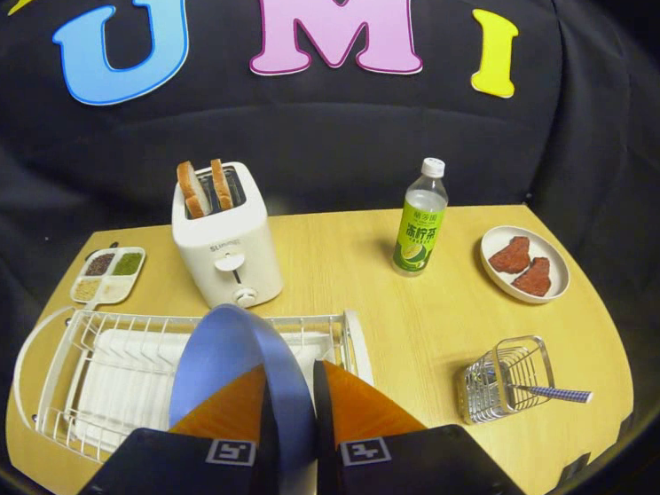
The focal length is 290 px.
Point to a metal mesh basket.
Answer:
[506,379]

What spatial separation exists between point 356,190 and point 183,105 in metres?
0.421

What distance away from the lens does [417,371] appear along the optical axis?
1.079 feet

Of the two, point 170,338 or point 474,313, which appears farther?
point 474,313

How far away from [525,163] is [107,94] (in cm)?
108.0

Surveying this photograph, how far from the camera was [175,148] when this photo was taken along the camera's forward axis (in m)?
0.475

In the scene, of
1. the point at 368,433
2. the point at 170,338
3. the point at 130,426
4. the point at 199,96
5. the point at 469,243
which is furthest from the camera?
the point at 469,243

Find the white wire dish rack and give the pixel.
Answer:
(82,379)

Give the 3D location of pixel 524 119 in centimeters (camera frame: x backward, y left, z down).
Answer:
(-59.7, -55.7, -40.5)

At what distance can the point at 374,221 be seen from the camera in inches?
23.33

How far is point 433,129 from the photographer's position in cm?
57.6

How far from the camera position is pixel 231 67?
1.289ft

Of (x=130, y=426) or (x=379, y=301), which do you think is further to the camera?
(x=379, y=301)

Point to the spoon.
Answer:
[554, 393]

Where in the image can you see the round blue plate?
[231,353]

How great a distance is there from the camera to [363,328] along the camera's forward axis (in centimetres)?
38.5

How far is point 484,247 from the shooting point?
1.610 ft

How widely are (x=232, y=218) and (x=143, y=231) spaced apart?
0.394 meters

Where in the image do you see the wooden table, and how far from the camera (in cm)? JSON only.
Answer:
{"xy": [427, 326], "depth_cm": 38.5}

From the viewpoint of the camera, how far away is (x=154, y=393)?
27.4 cm

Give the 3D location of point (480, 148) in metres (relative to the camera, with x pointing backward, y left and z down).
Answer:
(-0.639, -0.394, -0.289)

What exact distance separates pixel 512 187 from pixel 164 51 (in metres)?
0.979

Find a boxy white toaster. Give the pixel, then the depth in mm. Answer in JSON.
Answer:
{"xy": [227, 249], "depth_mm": 310}
